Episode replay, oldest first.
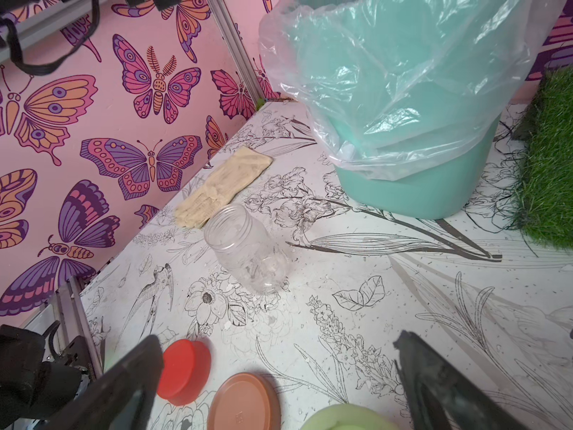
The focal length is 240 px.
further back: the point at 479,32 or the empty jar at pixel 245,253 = The empty jar at pixel 245,253.
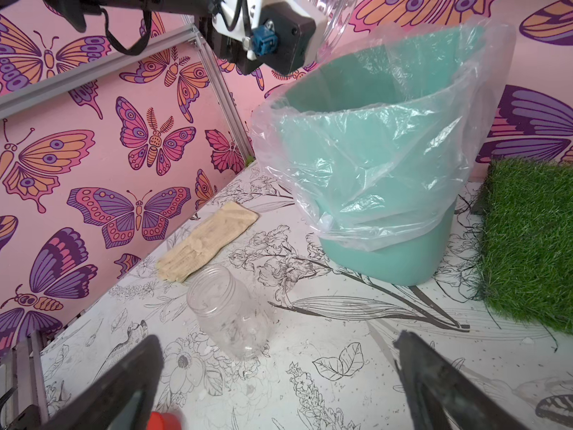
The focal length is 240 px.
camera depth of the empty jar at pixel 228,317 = 30 cm.
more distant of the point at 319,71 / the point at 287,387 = The point at 319,71.
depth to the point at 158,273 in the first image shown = 48 cm.
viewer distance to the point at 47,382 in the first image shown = 33 cm.
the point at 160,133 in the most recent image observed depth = 67 cm.
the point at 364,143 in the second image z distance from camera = 22 cm.
